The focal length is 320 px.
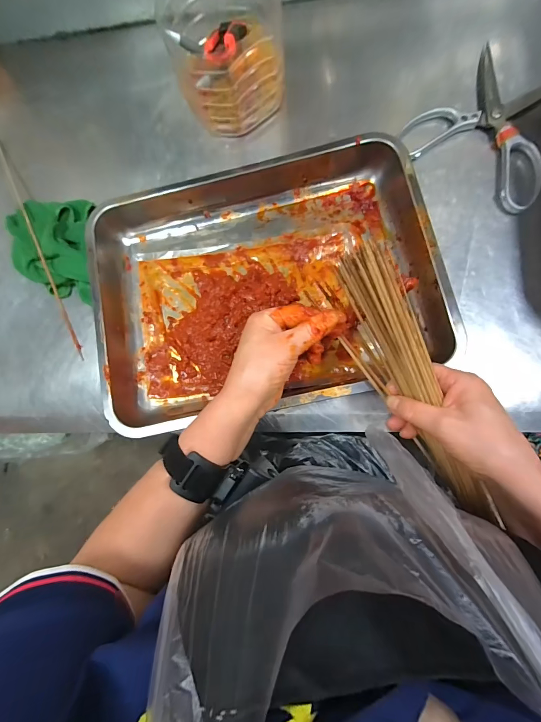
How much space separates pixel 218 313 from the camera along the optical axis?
389mm

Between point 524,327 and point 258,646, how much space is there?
1.355 feet

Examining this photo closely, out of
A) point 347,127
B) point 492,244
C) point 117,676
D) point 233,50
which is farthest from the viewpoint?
point 347,127

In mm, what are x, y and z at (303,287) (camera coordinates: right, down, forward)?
(41, -91, 404)

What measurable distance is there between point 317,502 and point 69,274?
415 millimetres

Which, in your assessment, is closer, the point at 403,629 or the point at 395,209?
the point at 403,629

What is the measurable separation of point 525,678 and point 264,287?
355mm

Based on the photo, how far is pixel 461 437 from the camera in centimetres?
25.0

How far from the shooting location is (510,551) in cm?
19.9

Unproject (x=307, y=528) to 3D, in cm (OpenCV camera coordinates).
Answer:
(2.1, 9.6, 18.8)

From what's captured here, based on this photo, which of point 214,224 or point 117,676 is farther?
point 214,224

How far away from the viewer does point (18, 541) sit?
3.797 feet

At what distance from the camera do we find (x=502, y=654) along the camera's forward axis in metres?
0.14

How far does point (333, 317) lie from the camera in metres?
0.28

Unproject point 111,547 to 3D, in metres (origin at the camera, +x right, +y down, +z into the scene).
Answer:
(-0.121, 0.142, 0.248)

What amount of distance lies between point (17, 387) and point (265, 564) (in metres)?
0.42

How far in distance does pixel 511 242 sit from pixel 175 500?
46.6 cm

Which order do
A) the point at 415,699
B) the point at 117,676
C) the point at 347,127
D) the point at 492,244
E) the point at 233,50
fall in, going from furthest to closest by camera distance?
1. the point at 347,127
2. the point at 492,244
3. the point at 233,50
4. the point at 117,676
5. the point at 415,699

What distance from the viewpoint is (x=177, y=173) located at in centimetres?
45.5

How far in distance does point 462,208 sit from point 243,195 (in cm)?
27.6

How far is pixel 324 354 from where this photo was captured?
385 millimetres

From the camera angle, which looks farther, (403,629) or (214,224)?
(214,224)

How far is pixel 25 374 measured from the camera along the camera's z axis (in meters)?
0.43
